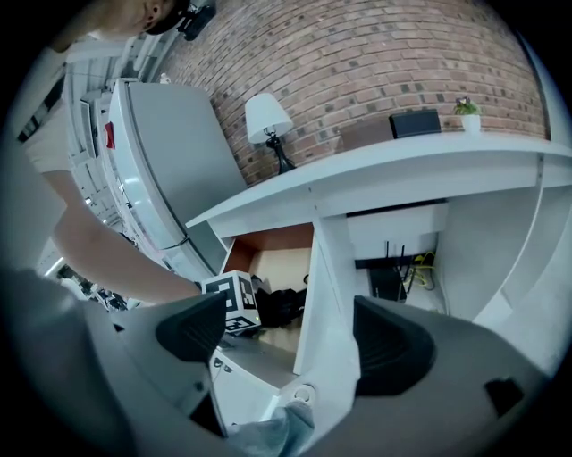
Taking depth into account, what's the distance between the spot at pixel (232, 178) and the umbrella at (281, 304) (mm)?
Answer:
approx. 715 mm
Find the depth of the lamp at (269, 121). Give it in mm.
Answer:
approx. 445 mm
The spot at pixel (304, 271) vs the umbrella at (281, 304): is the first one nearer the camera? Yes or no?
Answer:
no
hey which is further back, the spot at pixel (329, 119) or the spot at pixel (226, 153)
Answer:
the spot at pixel (226, 153)
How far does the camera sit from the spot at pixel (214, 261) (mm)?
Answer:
approx. 563 mm
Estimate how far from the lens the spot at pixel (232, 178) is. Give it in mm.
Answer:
approx. 730 mm
